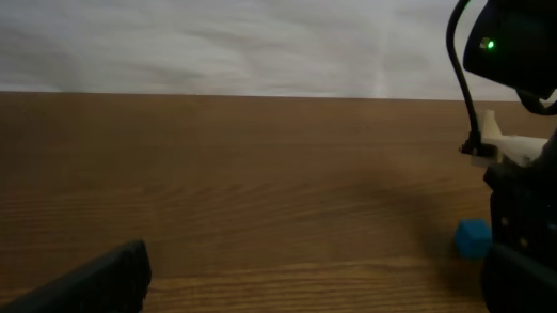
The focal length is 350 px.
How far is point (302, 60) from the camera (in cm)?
62.0
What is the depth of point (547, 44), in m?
0.20
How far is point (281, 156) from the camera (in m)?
0.47
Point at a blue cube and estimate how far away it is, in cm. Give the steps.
Location: (474, 232)
Edge pixels: (473, 219), (473, 257)
Apparent size = 257 - 219 = 38 px
Actual size ≈ 3.7 cm
Distance = focal length · actual size / apparent size = 350 · 3.7 / 38 = 34.1 cm
